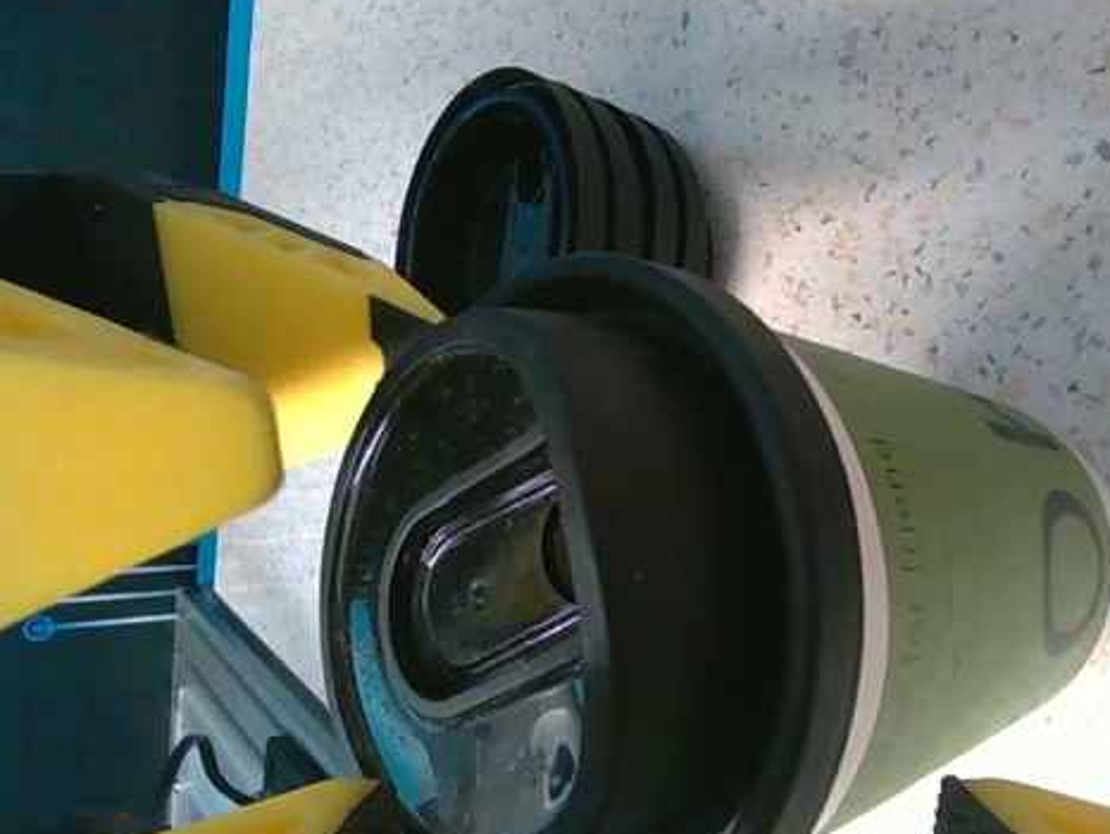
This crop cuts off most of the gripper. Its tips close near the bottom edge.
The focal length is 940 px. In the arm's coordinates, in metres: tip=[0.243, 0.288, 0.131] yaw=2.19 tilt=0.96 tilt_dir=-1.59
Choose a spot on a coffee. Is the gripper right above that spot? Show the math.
Coffee: at (672, 592)
Where the gripper would land: (665, 825)
Error right in the picture ≈ 0.004 m
Error up in the picture ≈ 0.023 m
Picture right, in the arm's axes = (cos(yaw), sin(yaw)) = (cos(2.19), sin(2.19)) = (-0.580, 0.814)
Picture up, in the arm's axes = (-sin(yaw), cos(yaw)) = (-0.814, -0.580)
Move = error right * picture right + error up * picture up = 0.004 * (-0.580, 0.814) + 0.023 * (-0.814, -0.580) = (-0.021, -0.010) m
New position = tip + move = (0.243, 0.288) + (-0.021, -0.010) = (0.222, 0.278) m
Distance to move = sqrt((-0.021)^2 + (-0.010)^2) = 0.023 m
Lined up (within 0.02 m)? 0.023 >= 0.02, so no
